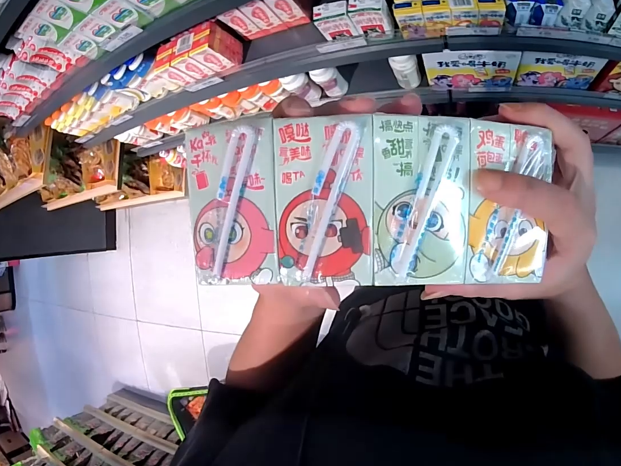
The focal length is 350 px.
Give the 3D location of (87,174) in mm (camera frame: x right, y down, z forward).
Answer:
(-940, -260, 1232)

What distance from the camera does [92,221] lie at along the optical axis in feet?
6.067

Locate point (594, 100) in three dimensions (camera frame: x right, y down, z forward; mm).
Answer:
(760, -396, 673)

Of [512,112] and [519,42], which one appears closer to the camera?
[512,112]

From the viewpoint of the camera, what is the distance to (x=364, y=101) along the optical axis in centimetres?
17.1

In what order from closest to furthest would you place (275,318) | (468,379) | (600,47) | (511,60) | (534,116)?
(534,116) → (468,379) → (275,318) → (600,47) → (511,60)

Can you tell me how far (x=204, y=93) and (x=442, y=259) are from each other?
0.838m

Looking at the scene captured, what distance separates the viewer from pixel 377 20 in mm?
541

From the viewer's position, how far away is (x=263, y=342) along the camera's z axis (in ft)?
1.063

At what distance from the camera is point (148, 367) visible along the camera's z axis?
183.7 cm

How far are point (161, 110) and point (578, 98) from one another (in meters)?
1.168

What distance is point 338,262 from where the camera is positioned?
0.578 ft

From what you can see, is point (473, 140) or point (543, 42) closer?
point (473, 140)

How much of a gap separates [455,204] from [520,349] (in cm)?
17.0

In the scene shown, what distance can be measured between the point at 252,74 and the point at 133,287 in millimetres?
1562

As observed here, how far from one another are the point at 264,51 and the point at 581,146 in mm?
704

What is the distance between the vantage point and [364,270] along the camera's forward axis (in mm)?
178

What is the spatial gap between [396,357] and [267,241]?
134 millimetres

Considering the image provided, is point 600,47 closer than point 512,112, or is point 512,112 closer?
point 512,112

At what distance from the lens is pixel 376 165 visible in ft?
0.553

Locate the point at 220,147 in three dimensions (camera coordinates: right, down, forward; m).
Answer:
(-0.048, -0.045, 0.177)

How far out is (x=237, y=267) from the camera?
184 millimetres

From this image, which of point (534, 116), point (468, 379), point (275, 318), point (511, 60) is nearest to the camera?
point (534, 116)
